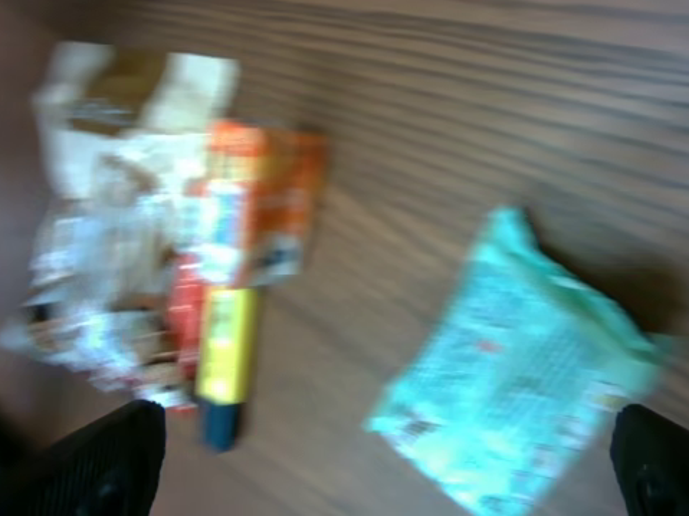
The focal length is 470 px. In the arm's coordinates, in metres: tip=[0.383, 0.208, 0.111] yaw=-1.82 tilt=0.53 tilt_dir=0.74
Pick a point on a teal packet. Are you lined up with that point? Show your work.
Teal packet: pixel (537, 358)
Where the gripper would land: (500, 317)
Gap right in the image ≈ 0.015 m
Gap up in the image ≈ -0.014 m
Image right, in the arm's axes = (cos(yaw), sin(yaw)) = (cos(-1.82), sin(-1.82)) = (-0.247, -0.969)
Image up, in the arm's axes = (-sin(yaw), cos(yaw)) = (0.969, -0.247)
Move = gap right · image right + gap up · image up = 0.015 · (-0.247, -0.969) + (-0.014) · (0.969, -0.247) = (-0.017, -0.011) m
New position = tip + move = (0.383, 0.208) + (-0.017, -0.011) = (0.366, 0.197) m
Distance to move = √((-0.017)² + (-0.011)²) = 0.02025 m
Lined up (within 0.02 m)? 0.02025 ≥ 0.02, so no
